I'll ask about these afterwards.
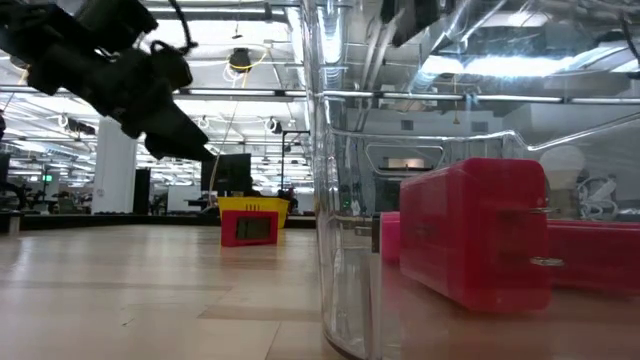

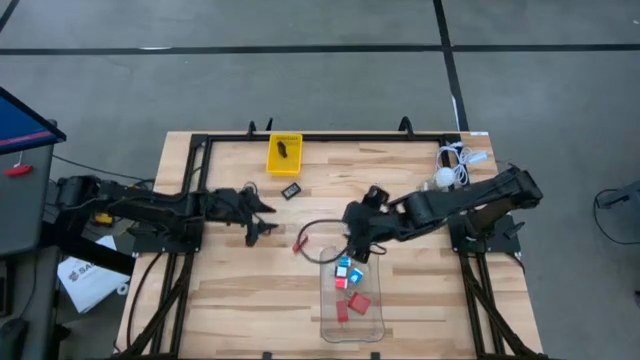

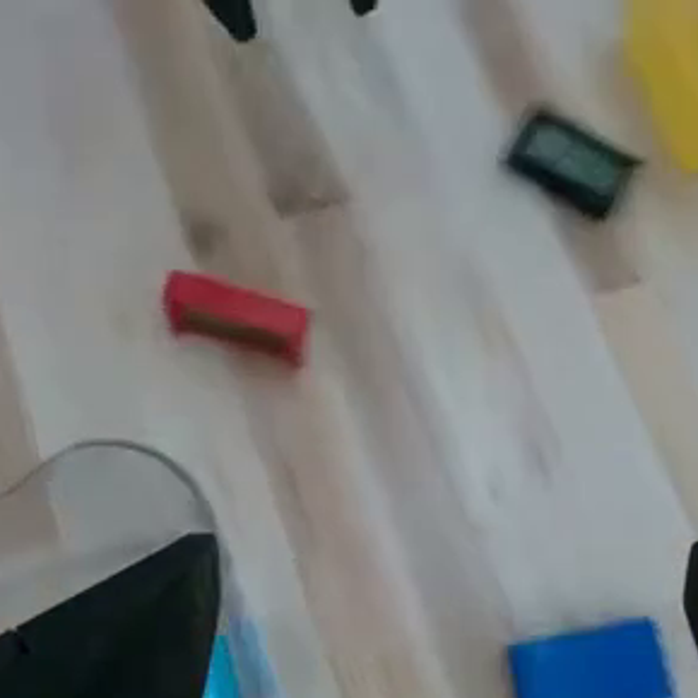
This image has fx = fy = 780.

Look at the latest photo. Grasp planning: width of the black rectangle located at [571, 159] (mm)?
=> 38 mm, roughly.
